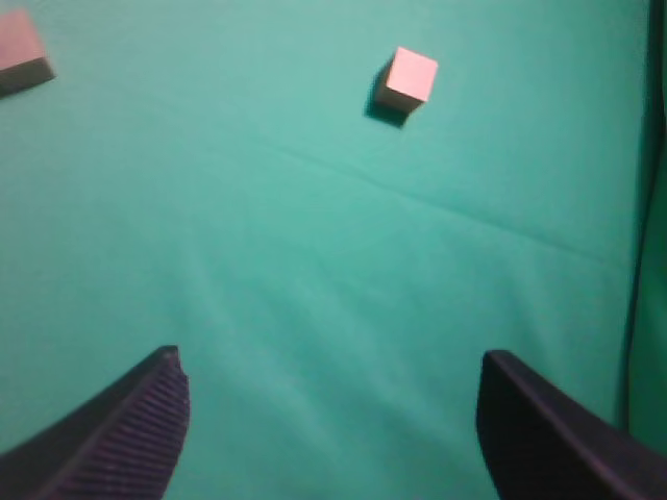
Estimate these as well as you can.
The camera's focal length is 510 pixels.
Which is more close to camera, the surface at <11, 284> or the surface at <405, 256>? the surface at <11, 284>
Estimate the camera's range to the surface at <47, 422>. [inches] about 11.5 in
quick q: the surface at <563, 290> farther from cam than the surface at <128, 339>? yes
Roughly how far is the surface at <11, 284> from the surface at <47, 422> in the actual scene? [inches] about 3.2 in
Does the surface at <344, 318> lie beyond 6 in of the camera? yes
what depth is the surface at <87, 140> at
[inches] about 12.5 in
